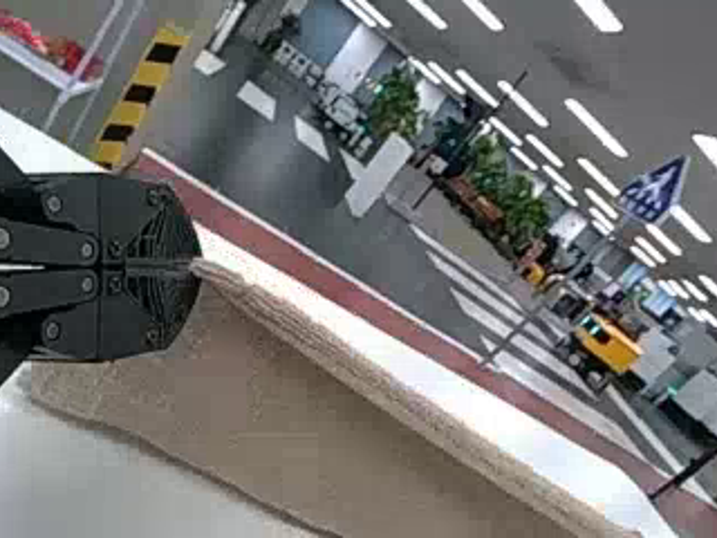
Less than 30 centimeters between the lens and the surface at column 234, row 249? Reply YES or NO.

NO.

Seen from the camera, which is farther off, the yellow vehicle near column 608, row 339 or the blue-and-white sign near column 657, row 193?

Of the yellow vehicle near column 608, row 339 and the blue-and-white sign near column 657, row 193, the camera is farther from the yellow vehicle.

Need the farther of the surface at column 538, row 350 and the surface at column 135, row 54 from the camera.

Comparing how far the surface at column 538, row 350 and the surface at column 135, row 54 are from the camera, the farther is the surface at column 538, row 350.

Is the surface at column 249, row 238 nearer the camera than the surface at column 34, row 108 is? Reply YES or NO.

NO.

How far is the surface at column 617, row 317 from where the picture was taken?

The image puts the surface at column 617, row 317 at a depth of 815 centimeters.

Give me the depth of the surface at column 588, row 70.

The distance between the camera and the surface at column 588, row 70 comes out to 498 centimeters.

